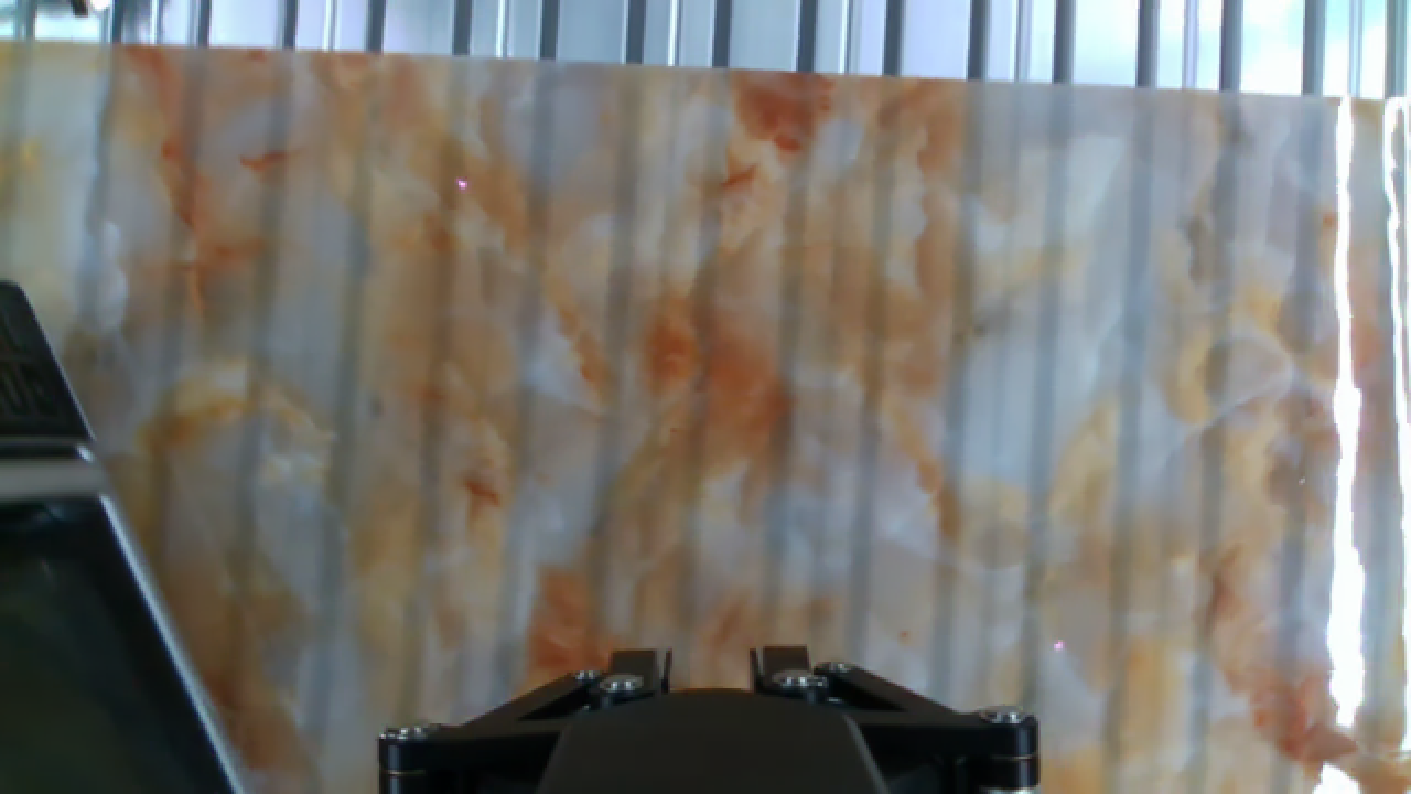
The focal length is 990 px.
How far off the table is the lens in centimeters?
46.2 centimetres
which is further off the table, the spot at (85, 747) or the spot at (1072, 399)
the spot at (85, 747)
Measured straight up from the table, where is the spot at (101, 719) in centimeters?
6.2 centimetres
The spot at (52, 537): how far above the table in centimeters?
7.0 centimetres
